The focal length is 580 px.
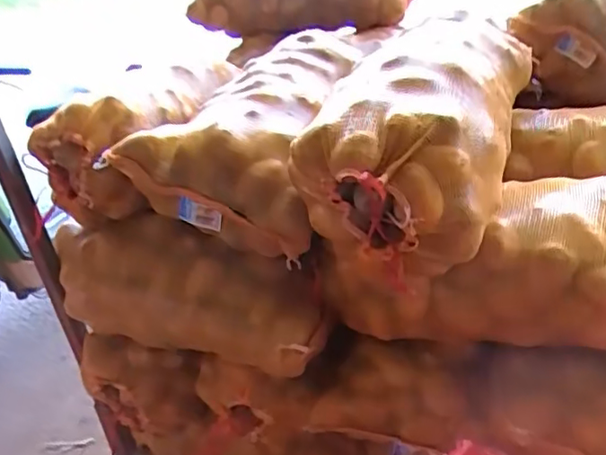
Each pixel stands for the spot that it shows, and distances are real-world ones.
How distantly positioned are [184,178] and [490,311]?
0.58 m

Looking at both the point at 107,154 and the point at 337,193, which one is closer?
the point at 337,193

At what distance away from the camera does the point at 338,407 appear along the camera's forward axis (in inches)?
43.21

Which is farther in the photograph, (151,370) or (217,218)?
(151,370)

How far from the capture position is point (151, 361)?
4.225 feet

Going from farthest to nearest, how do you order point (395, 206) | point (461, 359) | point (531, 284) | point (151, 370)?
point (151, 370) → point (461, 359) → point (531, 284) → point (395, 206)

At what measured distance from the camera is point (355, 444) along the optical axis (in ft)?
4.25

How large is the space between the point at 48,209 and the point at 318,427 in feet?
2.97

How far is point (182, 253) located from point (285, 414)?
382 mm

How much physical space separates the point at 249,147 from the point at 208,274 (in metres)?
0.26

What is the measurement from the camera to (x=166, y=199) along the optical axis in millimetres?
1073

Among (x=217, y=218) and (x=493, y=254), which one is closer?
(x=493, y=254)

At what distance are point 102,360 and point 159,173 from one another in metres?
0.53

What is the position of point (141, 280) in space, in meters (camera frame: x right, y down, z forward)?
(-0.332, 0.108, 1.190)

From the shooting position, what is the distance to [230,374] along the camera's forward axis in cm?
121.7

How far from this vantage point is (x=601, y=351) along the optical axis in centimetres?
90.4

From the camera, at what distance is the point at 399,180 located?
31.61 inches

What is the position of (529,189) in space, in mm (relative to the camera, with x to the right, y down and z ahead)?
(414, -70, 1055)

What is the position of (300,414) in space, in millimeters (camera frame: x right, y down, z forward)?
(-5, 367, 1132)

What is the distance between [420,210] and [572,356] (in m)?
0.37

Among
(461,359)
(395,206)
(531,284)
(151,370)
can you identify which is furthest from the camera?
(151,370)

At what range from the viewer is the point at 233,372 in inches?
47.88

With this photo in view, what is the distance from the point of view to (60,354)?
2204mm
